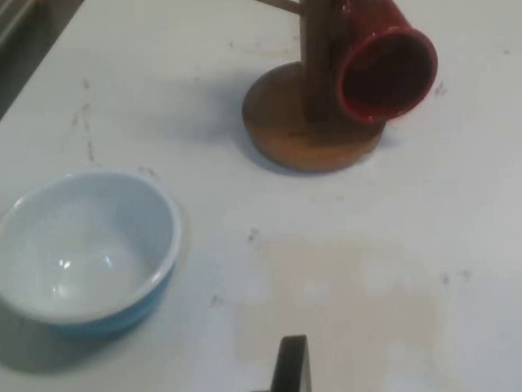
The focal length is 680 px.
Would you mind estimating how wide the bowl is? No need to be exact.
142mm
Estimate the distance between the camera and the tree. No need to be exact.
665mm
